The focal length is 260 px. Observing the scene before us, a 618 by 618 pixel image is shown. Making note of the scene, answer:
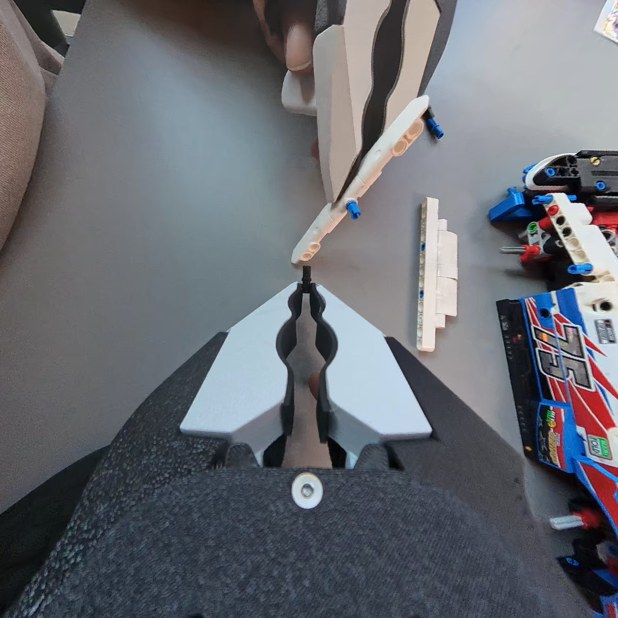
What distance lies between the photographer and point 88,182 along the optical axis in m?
0.16

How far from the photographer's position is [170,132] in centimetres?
17.0

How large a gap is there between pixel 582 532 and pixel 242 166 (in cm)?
30.8

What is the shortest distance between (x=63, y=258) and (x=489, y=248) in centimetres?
27.0

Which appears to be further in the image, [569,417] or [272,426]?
[569,417]

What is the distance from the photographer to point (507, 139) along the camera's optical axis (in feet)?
0.65

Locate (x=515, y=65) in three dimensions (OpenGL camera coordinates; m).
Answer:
(0.166, 0.196, -0.209)

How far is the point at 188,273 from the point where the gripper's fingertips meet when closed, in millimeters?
74

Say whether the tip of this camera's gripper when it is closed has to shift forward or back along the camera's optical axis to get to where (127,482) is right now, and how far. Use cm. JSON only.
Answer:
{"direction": "back", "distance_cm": 9.8}

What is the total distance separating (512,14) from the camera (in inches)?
8.55

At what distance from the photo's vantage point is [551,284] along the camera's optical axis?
175 millimetres

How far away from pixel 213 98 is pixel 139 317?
154 mm

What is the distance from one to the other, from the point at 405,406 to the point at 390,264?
0.392 feet

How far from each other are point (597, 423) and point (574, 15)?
1.099 feet

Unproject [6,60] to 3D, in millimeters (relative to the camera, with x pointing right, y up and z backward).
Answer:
(-157, 129, -135)

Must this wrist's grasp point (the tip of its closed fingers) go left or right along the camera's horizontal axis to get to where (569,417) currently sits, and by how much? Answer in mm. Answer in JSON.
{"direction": "right", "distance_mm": 142}

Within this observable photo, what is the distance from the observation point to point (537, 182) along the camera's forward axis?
0.16 meters

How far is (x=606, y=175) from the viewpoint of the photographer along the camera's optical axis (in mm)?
155

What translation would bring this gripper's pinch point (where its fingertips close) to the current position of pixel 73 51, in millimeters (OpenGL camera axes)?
(-156, 156, -19)

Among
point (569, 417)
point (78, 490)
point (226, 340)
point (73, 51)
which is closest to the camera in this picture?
point (226, 340)

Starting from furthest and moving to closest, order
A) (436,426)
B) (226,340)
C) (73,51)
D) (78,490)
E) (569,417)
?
(73,51), (569,417), (78,490), (226,340), (436,426)

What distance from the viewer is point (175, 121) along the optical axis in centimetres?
17.2

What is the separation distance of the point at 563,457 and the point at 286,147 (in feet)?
0.81

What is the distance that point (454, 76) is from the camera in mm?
201

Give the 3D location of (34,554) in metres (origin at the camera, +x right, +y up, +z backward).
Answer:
(-0.117, -0.105, -0.111)

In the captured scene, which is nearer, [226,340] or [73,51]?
[226,340]

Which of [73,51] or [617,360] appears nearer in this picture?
[617,360]
